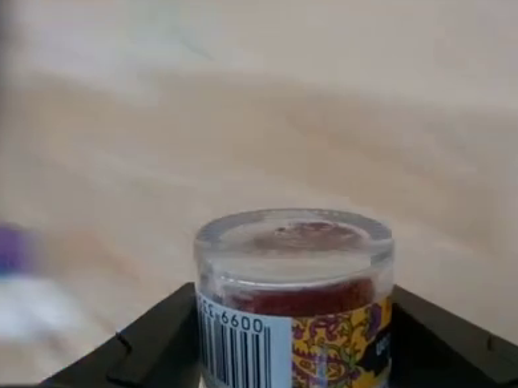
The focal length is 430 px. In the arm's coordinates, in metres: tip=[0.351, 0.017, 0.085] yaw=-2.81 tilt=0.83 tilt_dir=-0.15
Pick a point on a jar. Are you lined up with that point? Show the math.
Jar: pixel (294, 285)
Spot straight below the gripper: (418, 272)
Gap right in the image ≈ 0.023 m, after correcting for the viewing angle (in raw pixels, the point is left of the landing spot)
Gap up in the image ≈ 0.009 m, after correcting for the viewing angle (in raw pixels, the point is below the landing spot)
Image right, in the arm's axes = (cos(yaw), sin(yaw)) = (cos(-2.81), sin(-2.81)) = (-0.946, -0.326)
Image up, in the arm's axes = (-sin(yaw), cos(yaw)) = (0.326, -0.946)
Move = gap right × image right + gap up × image up = 0.023 × (-0.946, -0.326) + 0.009 × (0.326, -0.946) = (-0.019, -0.016) m
Goal = tip + move = (0.351, 0.017) + (-0.019, -0.016) = (0.332, 0.001) m
Length of the move = √((-0.019)² + (-0.016)²) = 0.025 m
Lined up (within 0.02 m)? 0.025 ≥ 0.02, so no
